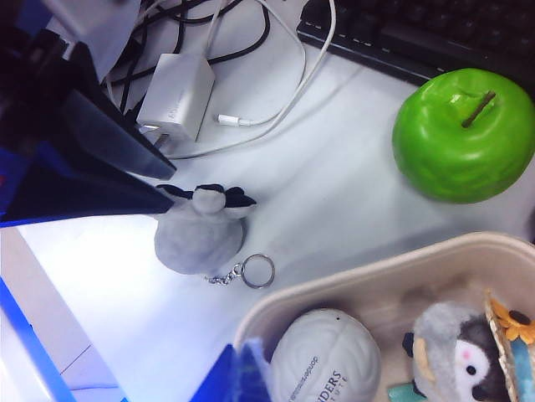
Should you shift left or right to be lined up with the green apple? right
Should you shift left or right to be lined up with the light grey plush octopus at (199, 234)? left
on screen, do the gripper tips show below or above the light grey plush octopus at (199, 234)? below
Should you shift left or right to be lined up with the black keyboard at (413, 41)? right
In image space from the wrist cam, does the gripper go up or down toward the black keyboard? up
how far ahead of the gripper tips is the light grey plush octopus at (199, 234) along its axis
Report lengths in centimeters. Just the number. 13.0
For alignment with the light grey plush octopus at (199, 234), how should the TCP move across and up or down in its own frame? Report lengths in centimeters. 4.0 left, 6.2 down
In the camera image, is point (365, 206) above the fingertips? yes
